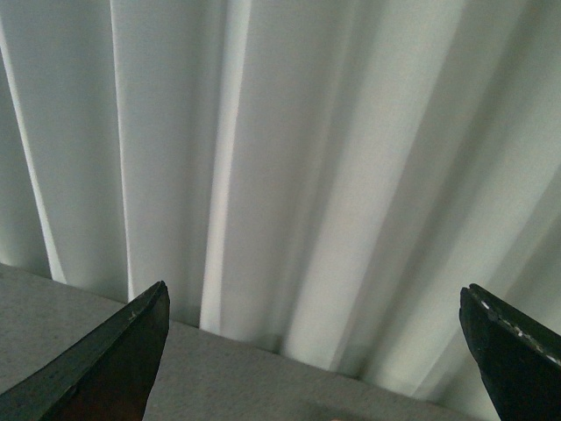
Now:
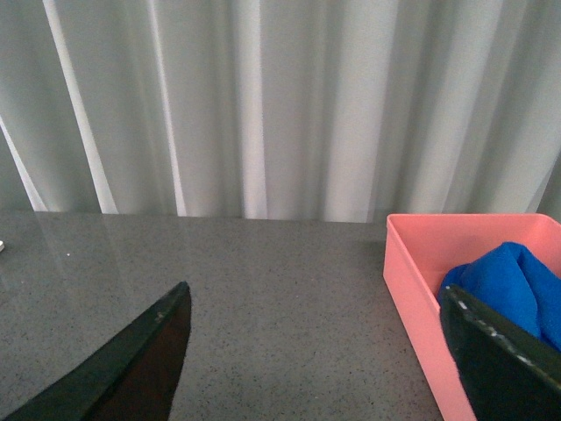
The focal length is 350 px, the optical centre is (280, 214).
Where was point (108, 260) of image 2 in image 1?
[19, 359]
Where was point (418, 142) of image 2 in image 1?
[406, 304]
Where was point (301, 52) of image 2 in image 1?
[281, 183]
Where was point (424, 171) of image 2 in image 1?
[405, 339]
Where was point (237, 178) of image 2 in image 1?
[197, 283]
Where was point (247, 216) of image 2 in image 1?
[199, 324]
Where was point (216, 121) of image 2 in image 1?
[180, 224]
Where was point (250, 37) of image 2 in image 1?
[221, 160]
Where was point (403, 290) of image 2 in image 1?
out of view
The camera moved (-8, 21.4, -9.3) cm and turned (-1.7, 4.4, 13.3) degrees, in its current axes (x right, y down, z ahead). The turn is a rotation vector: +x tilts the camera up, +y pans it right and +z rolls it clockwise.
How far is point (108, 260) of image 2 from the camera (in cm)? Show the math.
Match in image 1: (19, 359)
Lens distortion: small
With the camera's turn undone = (19, 359) rotated by (1.7, -4.4, -13.3) degrees = (21, 417)
Shift in y = 417 - 260 = 157 px
Pixels from centre = 417 - 214 = 203 px
Depth = (focal length * move down - pixels from centre * move ahead) / shift = (350 * 21.4 - 203 * (-9.3)) / 157 = (7490 - (-1887.9)) / 157 = 9377.9 / 157 = 59.7 cm
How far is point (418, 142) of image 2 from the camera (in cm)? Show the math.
Match in image 1: (406, 304)
Lens distortion: small
With the camera's turn undone = (406, 304) rotated by (1.7, -4.4, -13.3) degrees = (391, 264)
Shift in y = 264 - 142 = 122 px
Pixels from centre = 264 - 214 = 50 px
Depth = (focal length * move down - pixels from centre * move ahead) / shift = (350 * 21.4 - 50 * (-9.3)) / 122 = (7490 - (-465)) / 122 = 7955 / 122 = 65.2 cm
